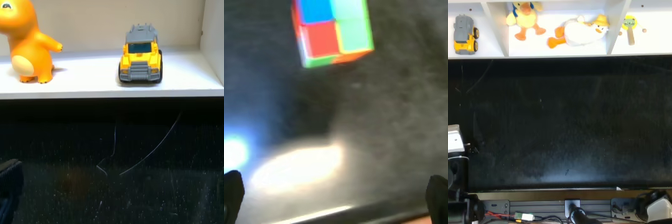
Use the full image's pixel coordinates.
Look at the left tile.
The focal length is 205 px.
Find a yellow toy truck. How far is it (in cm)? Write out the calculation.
Position in the image: (140, 56)
Edges: (140, 80), (141, 25)
Span in pixels = √((141 − 140)² + (80 − 25)²) = 55 px
Physical span ≈ 8.1 cm
Depth = focal length × physical span / span in pixels = 205 × 8.1 / 55 = 30.2 cm
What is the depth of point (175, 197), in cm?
25.2
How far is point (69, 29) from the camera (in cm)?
46.0
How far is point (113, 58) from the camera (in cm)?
41.9
